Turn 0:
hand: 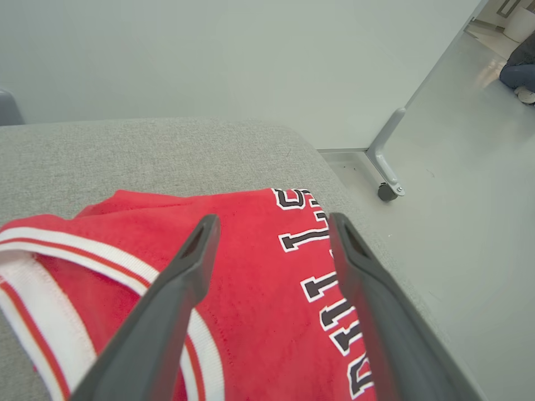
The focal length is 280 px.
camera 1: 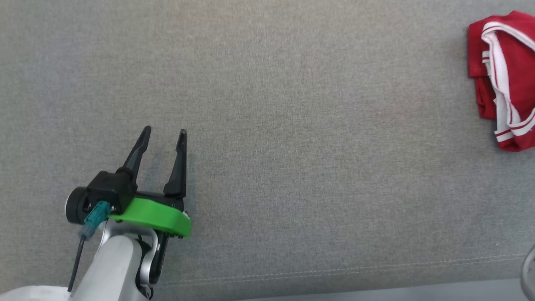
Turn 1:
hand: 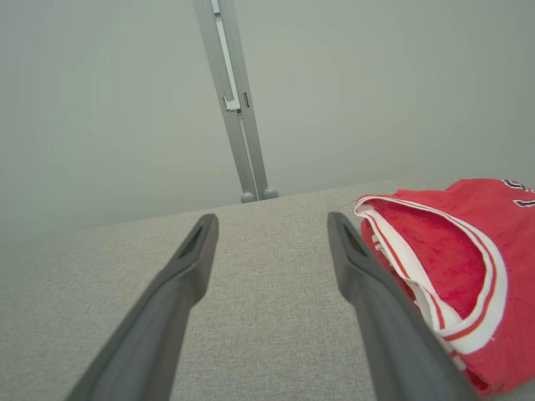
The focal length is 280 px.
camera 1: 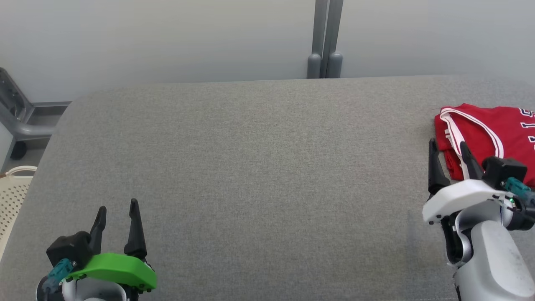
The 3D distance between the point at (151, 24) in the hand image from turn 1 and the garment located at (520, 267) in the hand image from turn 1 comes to seventy-two centimetres.
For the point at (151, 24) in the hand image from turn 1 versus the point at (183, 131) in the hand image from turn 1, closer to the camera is the point at (151, 24) in the hand image from turn 1.
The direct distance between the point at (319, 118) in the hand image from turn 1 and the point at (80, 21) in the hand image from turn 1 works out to fifty-seven centimetres.
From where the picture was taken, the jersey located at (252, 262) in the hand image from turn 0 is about sixteen centimetres away.
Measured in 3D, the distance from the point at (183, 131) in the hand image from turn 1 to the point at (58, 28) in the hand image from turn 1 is thirty-four centimetres.
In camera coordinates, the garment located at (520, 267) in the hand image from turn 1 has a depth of twenty-one centimetres.
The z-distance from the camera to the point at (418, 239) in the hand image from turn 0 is ninety-six centimetres.
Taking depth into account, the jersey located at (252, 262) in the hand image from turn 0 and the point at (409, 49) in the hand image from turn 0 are seventy-six centimetres apart.
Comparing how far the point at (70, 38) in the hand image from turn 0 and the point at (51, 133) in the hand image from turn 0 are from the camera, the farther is the point at (70, 38) in the hand image from turn 0.
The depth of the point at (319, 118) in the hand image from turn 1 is sixty-eight centimetres.
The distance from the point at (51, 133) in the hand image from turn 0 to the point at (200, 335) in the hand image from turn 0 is twenty-seven centimetres.
